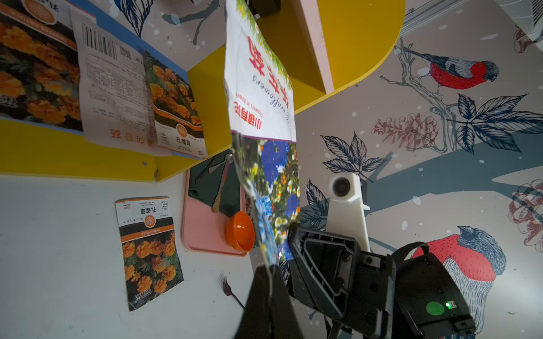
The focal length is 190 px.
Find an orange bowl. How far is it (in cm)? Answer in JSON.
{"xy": [241, 232], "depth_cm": 59.9}
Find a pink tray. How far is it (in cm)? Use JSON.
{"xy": [202, 232], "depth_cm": 50.3}
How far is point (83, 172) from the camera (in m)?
0.312
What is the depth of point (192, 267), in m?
0.444
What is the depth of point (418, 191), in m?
0.555
